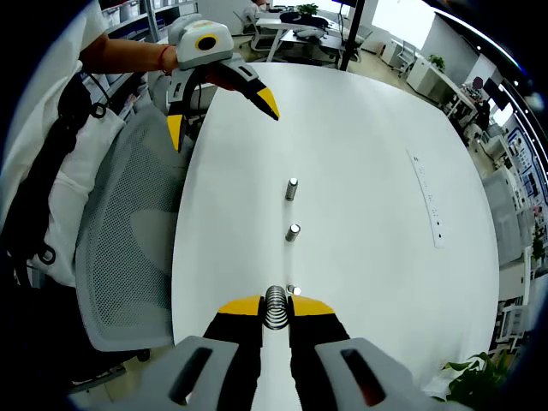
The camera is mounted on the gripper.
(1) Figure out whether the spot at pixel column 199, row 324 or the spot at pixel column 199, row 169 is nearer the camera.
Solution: spot at pixel column 199, row 324
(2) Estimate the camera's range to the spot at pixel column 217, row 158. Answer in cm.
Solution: 35.8
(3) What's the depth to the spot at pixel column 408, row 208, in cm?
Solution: 33.9
